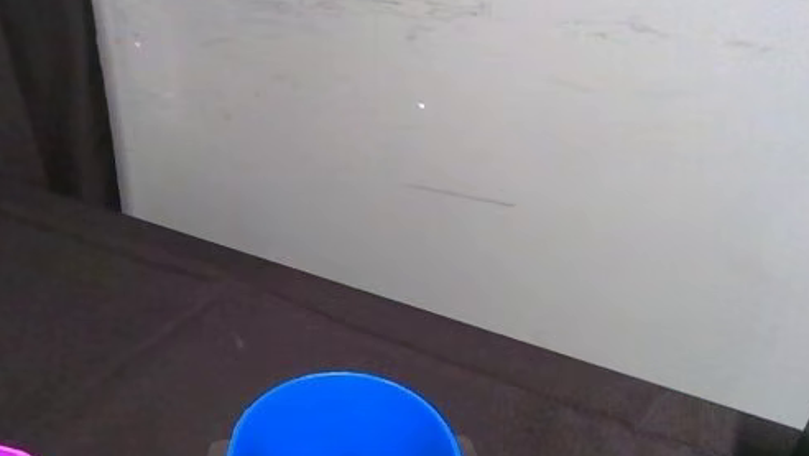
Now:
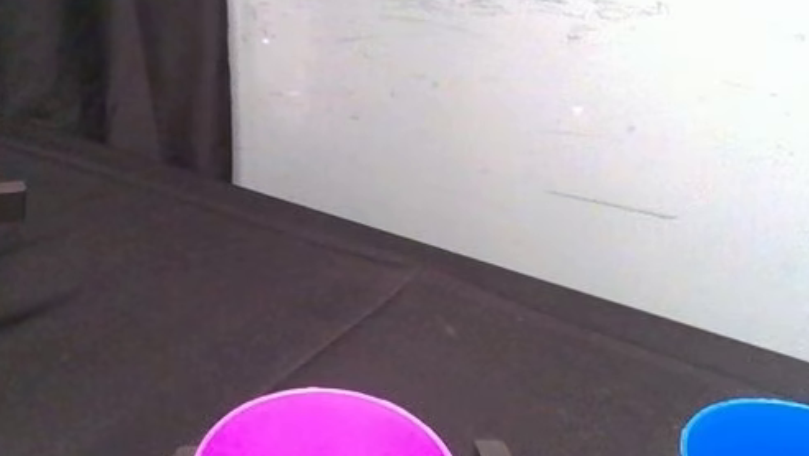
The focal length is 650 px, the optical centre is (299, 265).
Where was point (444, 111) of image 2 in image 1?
[305, 109]
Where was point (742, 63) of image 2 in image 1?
[557, 60]
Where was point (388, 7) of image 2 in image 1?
[245, 10]
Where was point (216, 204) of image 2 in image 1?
[56, 223]
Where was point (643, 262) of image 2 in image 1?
[493, 248]
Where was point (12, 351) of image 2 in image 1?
out of view
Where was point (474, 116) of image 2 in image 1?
[332, 114]
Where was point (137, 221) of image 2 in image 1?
out of view
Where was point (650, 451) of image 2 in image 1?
hidden
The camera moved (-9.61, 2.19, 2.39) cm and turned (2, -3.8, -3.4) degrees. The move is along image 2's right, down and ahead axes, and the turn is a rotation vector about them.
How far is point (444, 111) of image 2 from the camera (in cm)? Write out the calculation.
Same point in image 1: (305, 109)
Lens distortion: small
Without the rotation = (305, 109) rotated by (-2, 3.8, 3.4) degrees = (357, 134)
Shift in x = 357 − 444 = -87 px
Pixels from centre = 357 − 299 = 58 px
Depth = (focal length × move right − pixels from centre × move ahead) ÷ shift = (650 × (-9.61) − 58 × 2.39) ÷ (-87) = (-6246.5 − 138.62) ÷ (-87) = -6385.12 ÷ (-87) = 73.4 cm
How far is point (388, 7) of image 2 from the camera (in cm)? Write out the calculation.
Same point in image 1: (245, 10)
Lens distortion: small
Without the rotation = (245, 10) rotated by (-2, 3.8, 3.4) degrees = (303, 35)
Shift in x = 303 − 388 = -85 px
Pixels from centre = 303 − 299 = 4 px
Depth = (focal length × move right − pixels from centre × move ahead) ÷ shift = (650 × (-9.61) − 4 × 2.39) ÷ (-85) = (-6246.5 − 9.56) ÷ (-85) = -6256.06 ÷ (-85) = 73.6 cm
